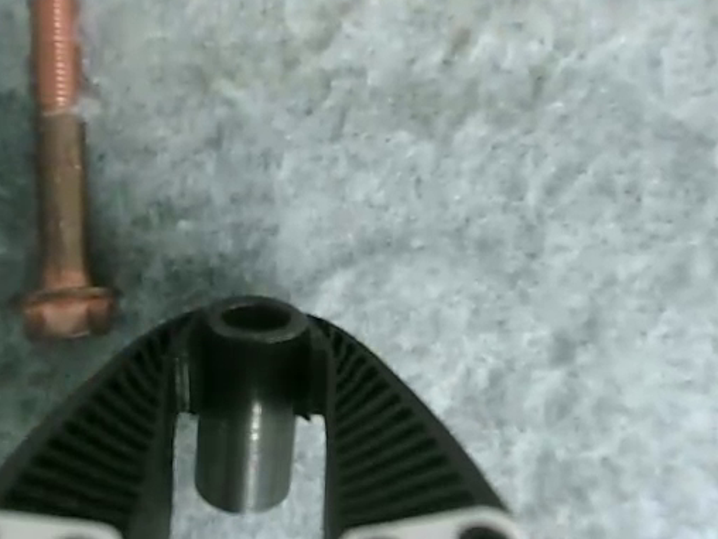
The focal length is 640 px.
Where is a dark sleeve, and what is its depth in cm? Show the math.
Pixel: (243, 415)
Edges: (251, 297), (251, 511)
Apparent size = 511 - 297 = 214 px
Physical size: about 3.6 cm
Distance = focal length * physical size / apparent size = 640 * 3.6 / 214 = 10.8 cm
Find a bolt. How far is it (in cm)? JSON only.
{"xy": [64, 174], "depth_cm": 12.9}
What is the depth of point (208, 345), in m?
0.11
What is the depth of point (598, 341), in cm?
13.3
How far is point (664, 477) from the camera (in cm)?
13.0
